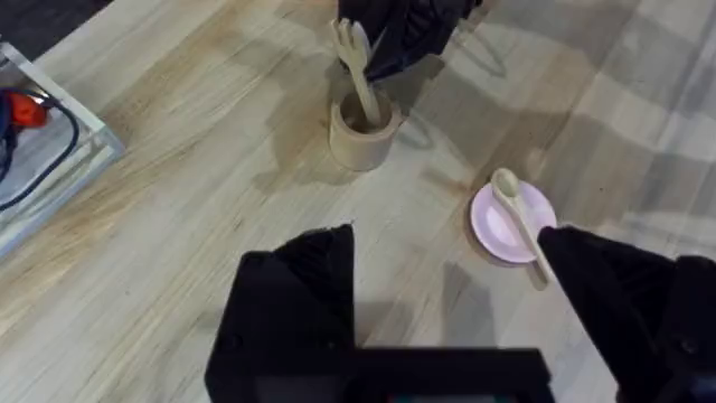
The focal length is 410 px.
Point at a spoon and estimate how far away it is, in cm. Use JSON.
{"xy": [506, 183], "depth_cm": 37.5}
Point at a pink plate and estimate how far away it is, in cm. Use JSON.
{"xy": [493, 225], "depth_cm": 37.3}
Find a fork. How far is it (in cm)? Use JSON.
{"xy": [351, 44], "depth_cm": 26.5}
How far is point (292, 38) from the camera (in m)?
0.427
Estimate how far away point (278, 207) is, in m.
0.364
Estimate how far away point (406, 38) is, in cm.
27.5
